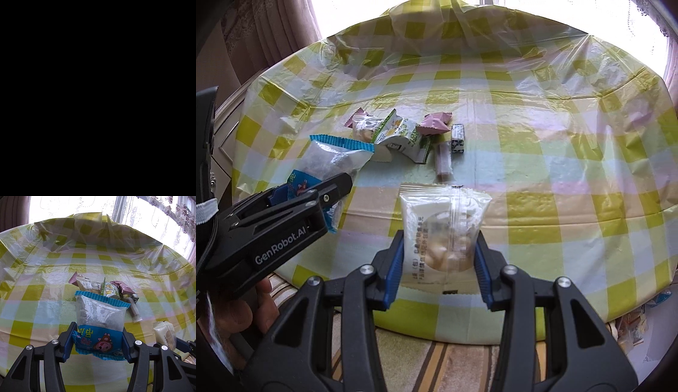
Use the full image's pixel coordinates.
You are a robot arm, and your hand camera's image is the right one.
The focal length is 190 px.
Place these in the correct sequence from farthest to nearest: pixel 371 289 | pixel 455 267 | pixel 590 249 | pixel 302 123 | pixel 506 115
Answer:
pixel 302 123
pixel 506 115
pixel 590 249
pixel 455 267
pixel 371 289

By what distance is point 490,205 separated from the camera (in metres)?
0.175

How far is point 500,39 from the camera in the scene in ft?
1.175

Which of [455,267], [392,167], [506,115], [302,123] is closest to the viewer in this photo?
[455,267]

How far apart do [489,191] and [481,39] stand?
451mm

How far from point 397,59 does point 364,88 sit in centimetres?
14.5

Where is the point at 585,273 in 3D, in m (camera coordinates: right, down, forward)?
(0.139, 0.081, 0.121)

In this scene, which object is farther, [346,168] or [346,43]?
[346,43]

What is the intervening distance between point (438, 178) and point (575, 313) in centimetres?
17.4

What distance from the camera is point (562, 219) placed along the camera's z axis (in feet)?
0.512

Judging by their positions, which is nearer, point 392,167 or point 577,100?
point 392,167

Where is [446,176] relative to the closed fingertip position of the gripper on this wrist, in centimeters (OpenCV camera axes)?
(0.7, -4.9, 6.9)

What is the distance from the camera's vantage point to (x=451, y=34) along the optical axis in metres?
0.376

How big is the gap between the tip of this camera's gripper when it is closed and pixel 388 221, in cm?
7.1

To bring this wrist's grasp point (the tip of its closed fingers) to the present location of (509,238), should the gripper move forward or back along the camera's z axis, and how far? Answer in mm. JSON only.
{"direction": "forward", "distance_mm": 26}

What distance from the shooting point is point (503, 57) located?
0.383 metres

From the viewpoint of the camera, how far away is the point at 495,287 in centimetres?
7.0

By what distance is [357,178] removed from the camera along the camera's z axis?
0.214 metres

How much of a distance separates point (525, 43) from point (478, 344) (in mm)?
603

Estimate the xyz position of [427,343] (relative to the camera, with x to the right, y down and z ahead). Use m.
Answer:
(-0.010, 0.127, 0.112)

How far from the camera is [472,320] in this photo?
11.9cm

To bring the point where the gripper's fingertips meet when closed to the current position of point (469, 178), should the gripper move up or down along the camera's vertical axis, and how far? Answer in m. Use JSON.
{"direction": "up", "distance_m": 0.048}

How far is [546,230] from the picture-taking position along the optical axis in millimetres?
153

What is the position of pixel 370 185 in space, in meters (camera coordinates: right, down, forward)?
(-0.080, -0.003, 0.205)

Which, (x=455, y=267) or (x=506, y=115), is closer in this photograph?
(x=455, y=267)

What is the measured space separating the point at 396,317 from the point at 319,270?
0.321 ft

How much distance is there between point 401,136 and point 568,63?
428 millimetres
